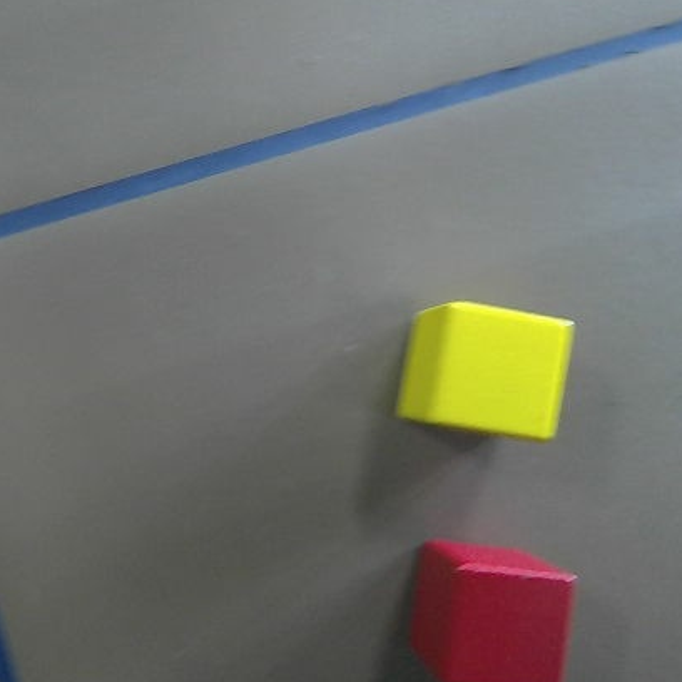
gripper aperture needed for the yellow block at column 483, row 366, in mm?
67 mm
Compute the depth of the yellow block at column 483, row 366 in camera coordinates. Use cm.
30.4 cm
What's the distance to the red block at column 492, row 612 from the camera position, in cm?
30.5 cm
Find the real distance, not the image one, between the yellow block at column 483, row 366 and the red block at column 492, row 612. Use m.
0.096 m
